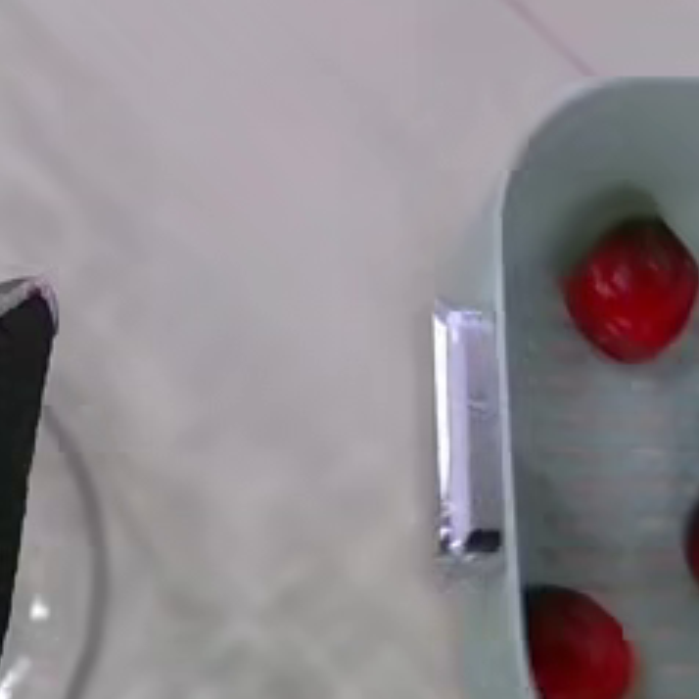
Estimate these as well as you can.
the cherry @ (629, 292), width
about 1.2 inches
How far away from the viewer does the cherry @ (629, 292) sit?
about 10.1 inches
